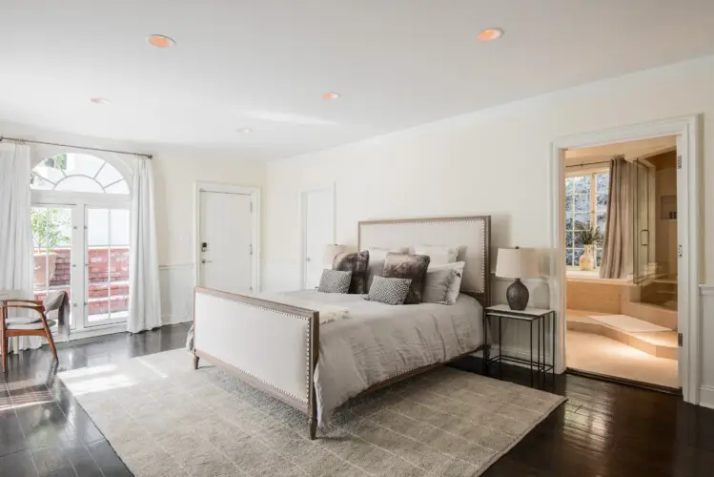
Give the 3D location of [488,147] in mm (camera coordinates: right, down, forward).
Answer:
(1313, -909, 4074)

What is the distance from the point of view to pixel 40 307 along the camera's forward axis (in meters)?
3.92

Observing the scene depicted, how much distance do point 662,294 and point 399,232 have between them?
3.59 m

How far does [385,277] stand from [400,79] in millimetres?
1727

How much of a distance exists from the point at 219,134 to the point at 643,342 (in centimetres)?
528

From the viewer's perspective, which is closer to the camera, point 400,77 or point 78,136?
point 400,77

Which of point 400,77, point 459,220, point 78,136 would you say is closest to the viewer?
point 400,77

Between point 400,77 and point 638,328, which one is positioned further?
point 638,328

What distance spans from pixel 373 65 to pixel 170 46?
4.56 ft

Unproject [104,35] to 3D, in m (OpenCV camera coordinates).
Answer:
(-1.57, -1.26, 2.53)

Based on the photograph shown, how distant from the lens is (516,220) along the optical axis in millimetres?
3885

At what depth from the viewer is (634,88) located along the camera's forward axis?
3203mm

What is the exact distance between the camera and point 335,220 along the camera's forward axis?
5.66 m

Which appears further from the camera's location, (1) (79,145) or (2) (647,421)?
(1) (79,145)

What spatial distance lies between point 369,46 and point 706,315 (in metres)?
3.02

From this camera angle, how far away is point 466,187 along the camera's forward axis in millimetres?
4254

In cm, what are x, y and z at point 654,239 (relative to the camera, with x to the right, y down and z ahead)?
(405, 2, 556)

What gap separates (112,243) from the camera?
532 cm

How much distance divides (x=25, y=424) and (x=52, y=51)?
8.09 ft

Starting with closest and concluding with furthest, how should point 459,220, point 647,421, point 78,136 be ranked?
point 647,421 < point 459,220 < point 78,136

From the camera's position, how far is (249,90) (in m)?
3.50

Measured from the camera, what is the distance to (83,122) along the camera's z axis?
4.45m

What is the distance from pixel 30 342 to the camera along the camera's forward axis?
4.49m
